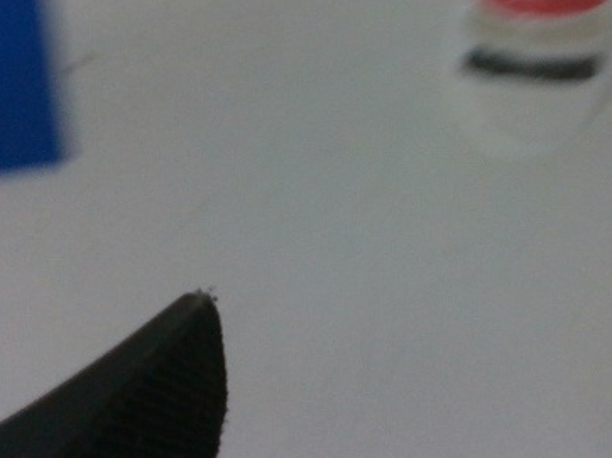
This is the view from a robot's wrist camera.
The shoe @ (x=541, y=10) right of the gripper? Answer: Yes.
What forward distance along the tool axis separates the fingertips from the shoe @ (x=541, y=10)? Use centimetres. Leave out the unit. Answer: 11.8
